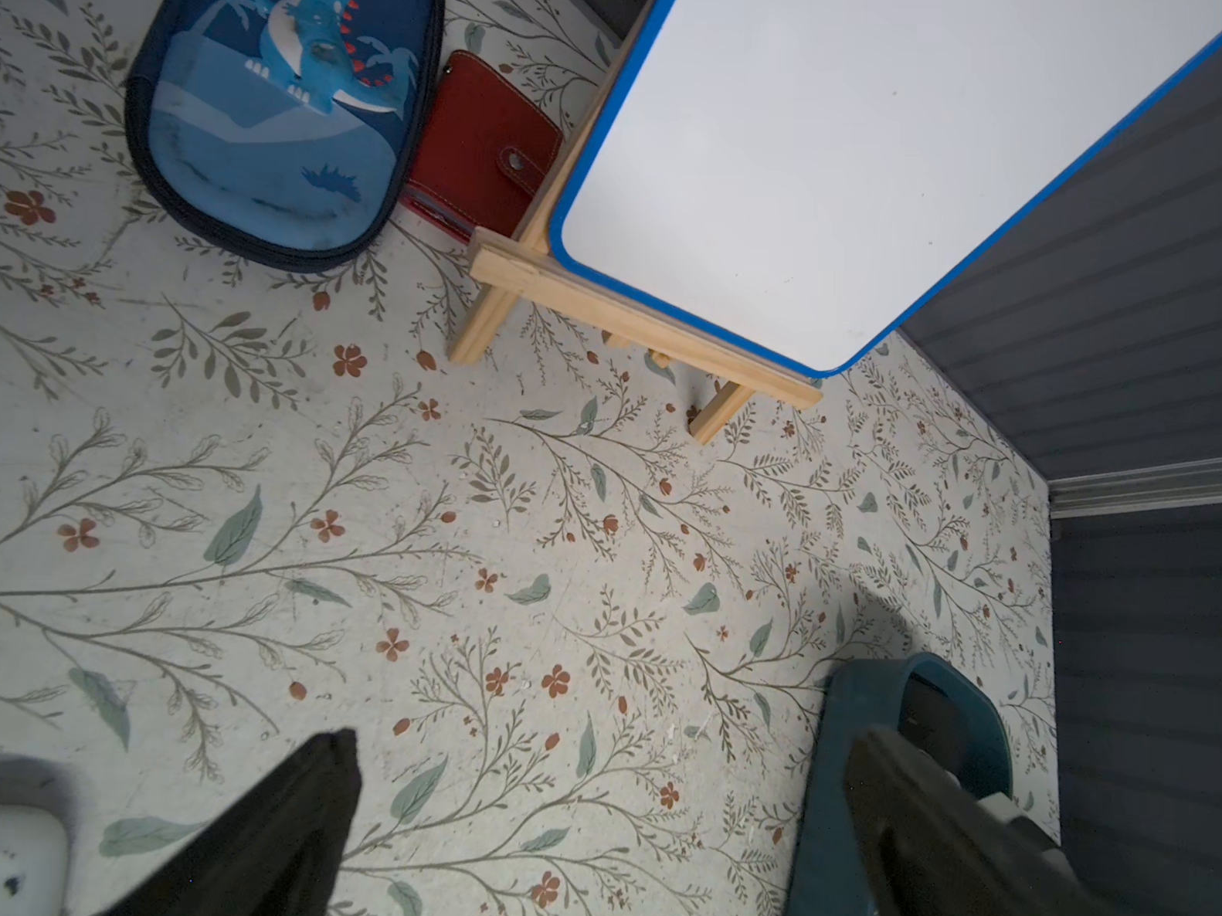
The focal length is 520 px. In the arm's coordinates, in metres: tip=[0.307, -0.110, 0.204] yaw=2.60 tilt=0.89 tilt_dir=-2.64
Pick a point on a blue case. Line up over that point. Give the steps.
Blue case: at (279, 97)
Where the gripper would land: (386, 669)
Gap right in the image ~ -0.078 m
Gap up in the image ~ 0.239 m
Image right, in the arm's axes = (cos(yaw), sin(yaw)) = (cos(2.60), sin(2.60)) = (-0.857, 0.516)
Image up, in the arm's axes = (-sin(yaw), cos(yaw)) = (-0.516, -0.857)
Move = gap right * image right + gap up * image up = -0.078 * (-0.857, 0.516) + 0.239 * (-0.516, -0.857) = (-0.056, -0.245) m
New position = tip + move = (0.307, -0.110) + (-0.056, -0.245) = (0.251, -0.355) m
Length of the move = sqrt((-0.056)**2 + (-0.245)**2) = 0.251 m
Lined up before the move (within 0.02 m)? 0.251 >= 0.02, so no
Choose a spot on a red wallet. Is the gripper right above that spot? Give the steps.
Red wallet: at (490, 142)
Where the gripper would land: (386, 669)
Gap right in the image ~ 0.026 m
Gap up in the image ~ 0.281 m
Image right, in the arm's axes = (cos(yaw), sin(yaw)) = (cos(2.60), sin(2.60)) = (-0.857, 0.516)
Image up, in the arm's axes = (-sin(yaw), cos(yaw)) = (-0.516, -0.857)
Move = gap right * image right + gap up * image up = 0.026 * (-0.857, 0.516) + 0.281 * (-0.516, -0.857) = (-0.167, -0.227) m
New position = tip + move = (0.307, -0.110) + (-0.167, -0.227) = (0.140, -0.337) m
Length of the move = sqrt((-0.167)**2 + (-0.227)**2) = 0.282 m
Lined up (within 0.02 m)? 0.282 >= 0.02, so no
